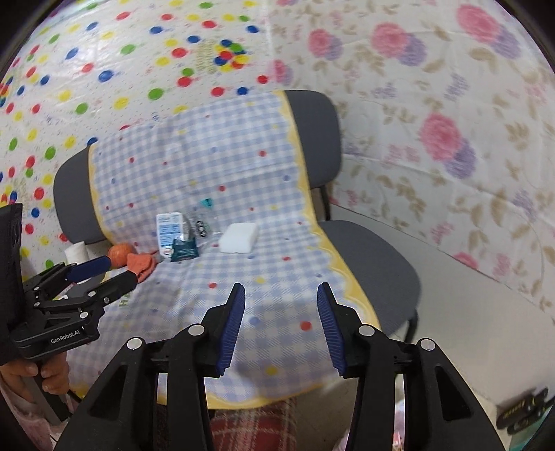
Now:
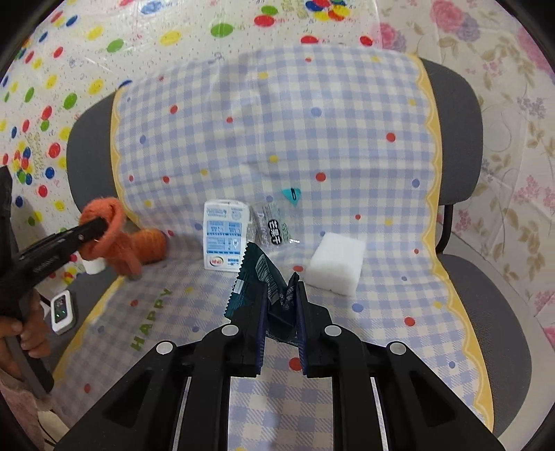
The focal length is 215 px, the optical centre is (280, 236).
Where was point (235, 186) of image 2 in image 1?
[173, 203]
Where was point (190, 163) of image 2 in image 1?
[145, 193]
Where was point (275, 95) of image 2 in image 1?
[190, 143]
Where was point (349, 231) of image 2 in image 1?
[248, 219]
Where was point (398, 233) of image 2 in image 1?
[283, 214]
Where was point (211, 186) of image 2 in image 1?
[159, 206]
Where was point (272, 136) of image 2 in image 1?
[190, 169]
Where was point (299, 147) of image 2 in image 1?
[207, 173]
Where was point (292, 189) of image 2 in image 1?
[207, 199]
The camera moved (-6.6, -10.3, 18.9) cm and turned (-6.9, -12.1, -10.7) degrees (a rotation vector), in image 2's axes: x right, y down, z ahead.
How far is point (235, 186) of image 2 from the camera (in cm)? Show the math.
In image 1: (173, 203)
Lens distortion: too large to triangulate
Estimated depth ≈ 32.0 cm
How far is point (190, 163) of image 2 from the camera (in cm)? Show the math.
In image 1: (145, 193)
Lens distortion: too large to triangulate
Estimated depth ≈ 29.3 cm
